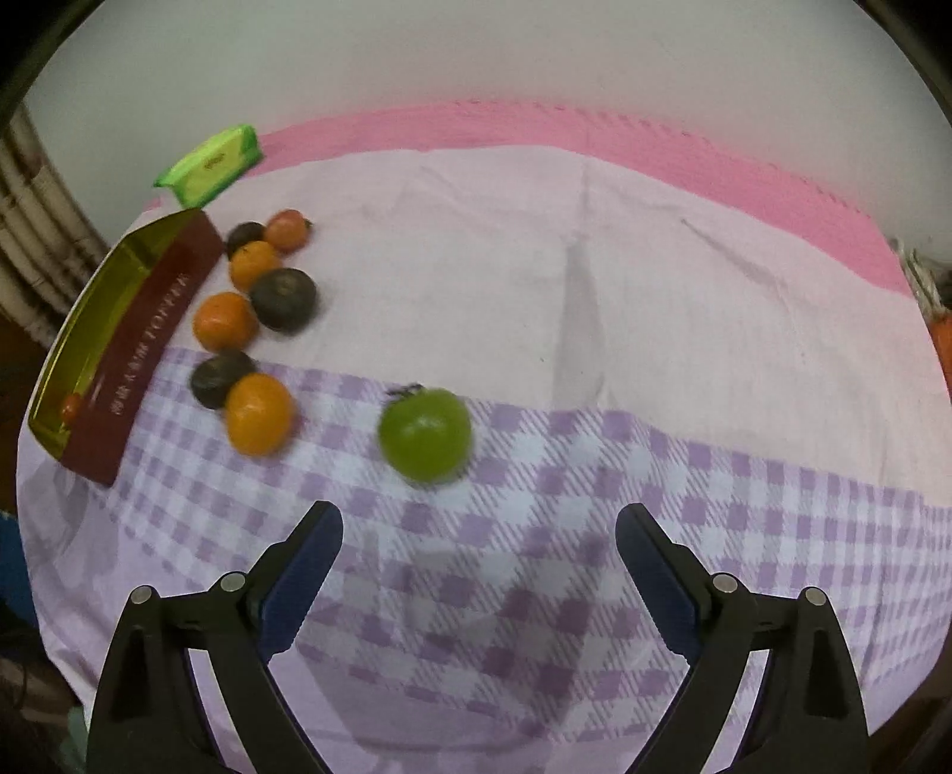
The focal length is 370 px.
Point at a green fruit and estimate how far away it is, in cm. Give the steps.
Position in the image: (424, 431)
Endpoints: (378, 426), (470, 443)
Size in pixels = √((470 - 378)² + (443 - 426)²) = 94 px
Actual size ≈ 3.5 cm
Distance from the camera = focal length · actual size / size in pixels = 370 · 3.5 / 94 = 13.8 cm
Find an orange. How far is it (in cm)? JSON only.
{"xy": [259, 406], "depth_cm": 14.1}
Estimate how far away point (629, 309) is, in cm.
18.0
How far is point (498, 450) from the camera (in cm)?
15.5
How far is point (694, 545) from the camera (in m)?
0.13
